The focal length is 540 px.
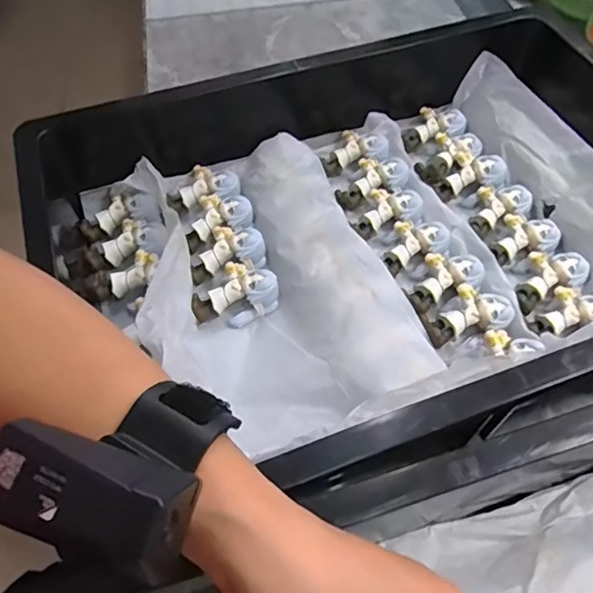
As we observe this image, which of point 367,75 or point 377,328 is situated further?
point 367,75

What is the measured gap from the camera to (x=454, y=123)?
48.2 centimetres

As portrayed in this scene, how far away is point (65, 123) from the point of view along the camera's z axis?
16.40 inches

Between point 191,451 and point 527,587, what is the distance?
0.183 m

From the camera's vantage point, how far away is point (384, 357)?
0.336 metres

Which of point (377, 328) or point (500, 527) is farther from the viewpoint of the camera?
point (377, 328)

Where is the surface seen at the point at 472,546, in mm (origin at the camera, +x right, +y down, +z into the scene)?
(95, 135, 291)

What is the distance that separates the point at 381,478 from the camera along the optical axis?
0.244 metres

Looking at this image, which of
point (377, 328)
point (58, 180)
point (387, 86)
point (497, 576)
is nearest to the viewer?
point (497, 576)

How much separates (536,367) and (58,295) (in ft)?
0.766

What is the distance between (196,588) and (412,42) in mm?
434

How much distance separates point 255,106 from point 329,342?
9.08 inches

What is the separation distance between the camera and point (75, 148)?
432 mm

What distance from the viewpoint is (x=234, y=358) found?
0.369 m

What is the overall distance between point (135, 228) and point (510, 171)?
307mm

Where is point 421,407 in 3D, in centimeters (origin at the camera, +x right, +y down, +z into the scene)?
(6.0, 5.3, 25.9)

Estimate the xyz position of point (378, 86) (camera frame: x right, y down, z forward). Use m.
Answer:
(0.075, -0.192, 0.492)

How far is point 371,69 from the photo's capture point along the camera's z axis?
0.464 m

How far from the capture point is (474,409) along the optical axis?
261 mm

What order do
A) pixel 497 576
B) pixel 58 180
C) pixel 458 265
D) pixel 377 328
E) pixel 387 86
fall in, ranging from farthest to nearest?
pixel 387 86 > pixel 58 180 > pixel 458 265 > pixel 377 328 > pixel 497 576

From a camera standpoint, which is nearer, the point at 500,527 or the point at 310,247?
the point at 500,527

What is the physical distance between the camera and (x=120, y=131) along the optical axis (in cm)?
43.8

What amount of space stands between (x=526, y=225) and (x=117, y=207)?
32.6cm
